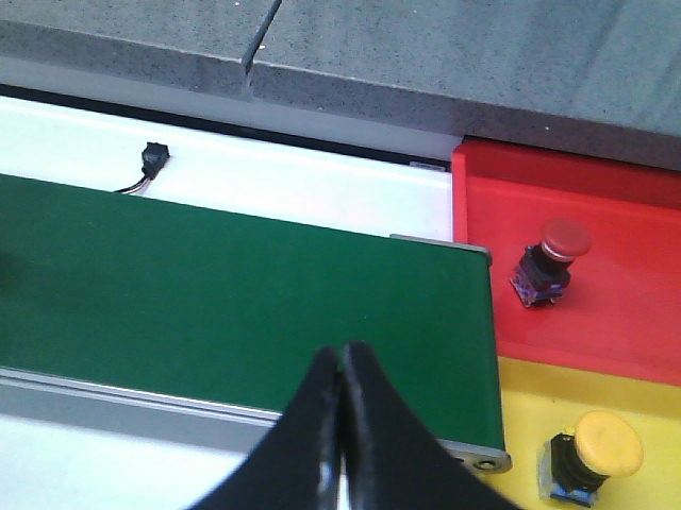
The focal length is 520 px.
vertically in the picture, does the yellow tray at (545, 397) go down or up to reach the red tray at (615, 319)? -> Up
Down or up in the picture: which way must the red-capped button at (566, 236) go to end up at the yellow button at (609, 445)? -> Down
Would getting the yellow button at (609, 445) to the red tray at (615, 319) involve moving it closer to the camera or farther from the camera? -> Farther
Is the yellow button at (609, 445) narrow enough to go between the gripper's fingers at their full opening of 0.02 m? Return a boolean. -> False
